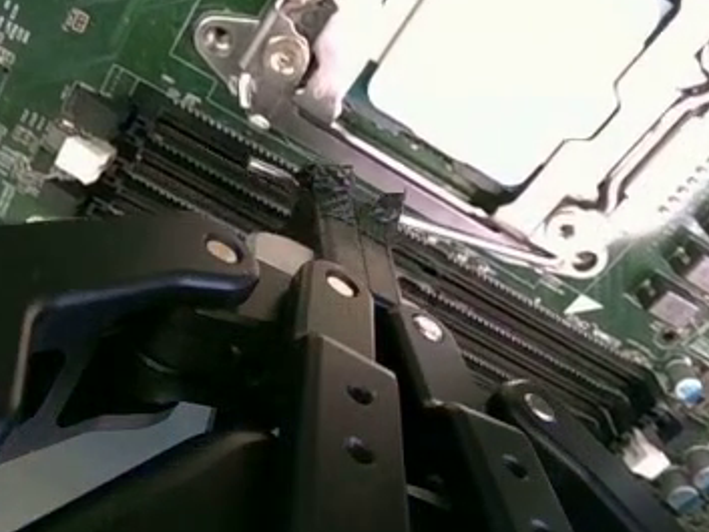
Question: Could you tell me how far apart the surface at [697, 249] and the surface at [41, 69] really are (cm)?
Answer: 14.4

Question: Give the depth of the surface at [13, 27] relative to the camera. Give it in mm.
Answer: 152

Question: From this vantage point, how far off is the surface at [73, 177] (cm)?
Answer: 15.1

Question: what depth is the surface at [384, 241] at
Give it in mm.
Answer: 151

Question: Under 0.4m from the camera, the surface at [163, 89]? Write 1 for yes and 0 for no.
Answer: 1

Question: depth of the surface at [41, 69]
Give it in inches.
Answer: 6.2

